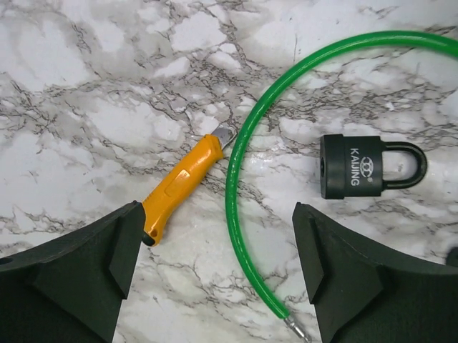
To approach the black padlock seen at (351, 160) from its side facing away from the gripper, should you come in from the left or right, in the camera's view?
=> right
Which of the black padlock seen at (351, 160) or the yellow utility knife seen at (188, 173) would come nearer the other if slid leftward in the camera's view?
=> the black padlock
